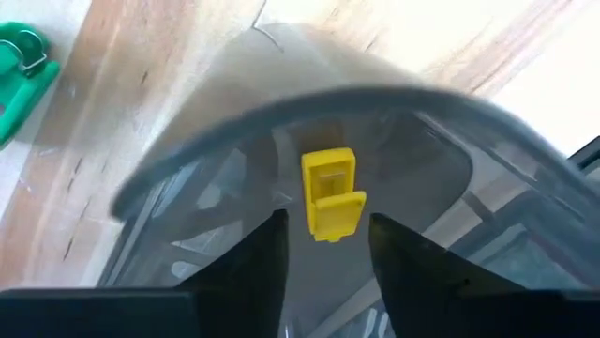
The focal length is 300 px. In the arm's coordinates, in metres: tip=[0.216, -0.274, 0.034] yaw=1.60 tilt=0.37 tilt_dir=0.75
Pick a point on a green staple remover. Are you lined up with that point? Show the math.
Green staple remover: at (19, 69)
Where the gripper would land: (326, 216)
Gap right in the image ~ -0.085 m
Gap up in the image ~ 0.054 m
Image right, in the arm's axes = (cos(yaw), sin(yaw)) = (cos(1.60), sin(1.60)) = (-0.029, 1.000)
Image up, in the arm's axes = (-sin(yaw), cos(yaw)) = (-1.000, -0.029)
Move = gap right * image right + gap up * image up = -0.085 * (-0.029, 1.000) + 0.054 * (-1.000, -0.029) = (-0.052, -0.087) m
Goal = tip + move = (0.216, -0.274) + (-0.052, -0.087) = (0.164, -0.361) m
Length of the move = sqrt((-0.052)**2 + (-0.087)**2) = 0.101 m
Lined up (within 0.02 m)? 0.101 >= 0.02, so no
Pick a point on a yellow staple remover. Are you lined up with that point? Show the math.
Yellow staple remover: at (327, 192)
Where the gripper would land: (326, 216)
Gap right in the image ~ 0.001 m
Gap up in the image ~ 0.008 m
Image right, in the arm's axes = (cos(yaw), sin(yaw)) = (cos(1.60), sin(1.60)) = (-0.029, 1.000)
Image up, in the arm's axes = (-sin(yaw), cos(yaw)) = (-1.000, -0.029)
Move = gap right * image right + gap up * image up = 0.001 * (-0.029, 1.000) + 0.008 * (-1.000, -0.029) = (-0.008, 0.001) m
Goal = tip + move = (0.216, -0.274) + (-0.008, 0.001) = (0.208, -0.273) m
Length of the move = sqrt((-0.008)**2 + 0.001**2) = 0.008 m
Lined up (within 0.02 m)? 0.008 < 0.02, so yes
